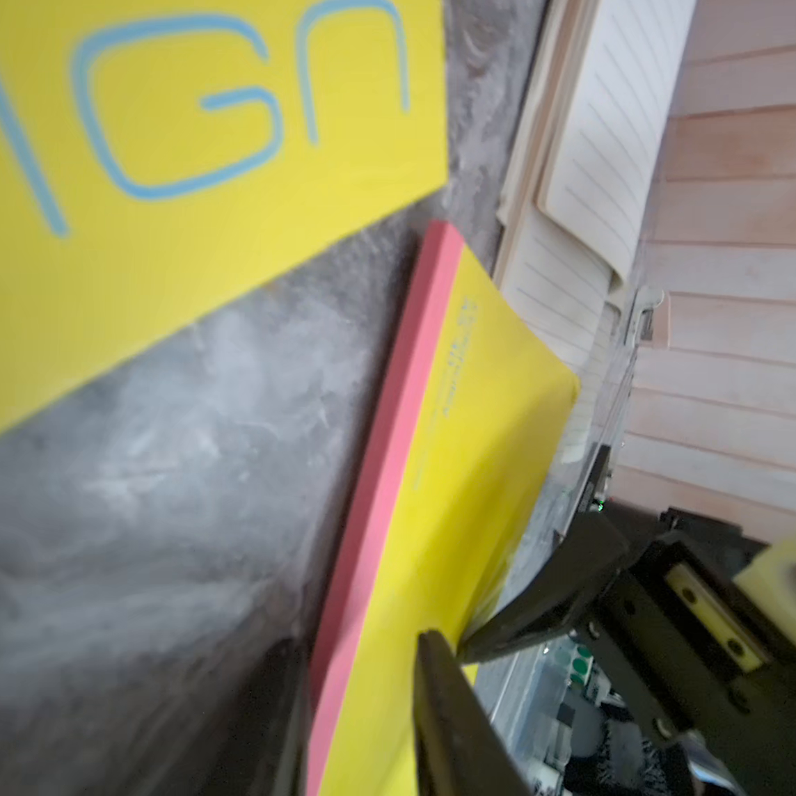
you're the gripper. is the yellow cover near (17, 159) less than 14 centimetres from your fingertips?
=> Yes
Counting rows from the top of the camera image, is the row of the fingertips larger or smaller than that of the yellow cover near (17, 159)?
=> Larger
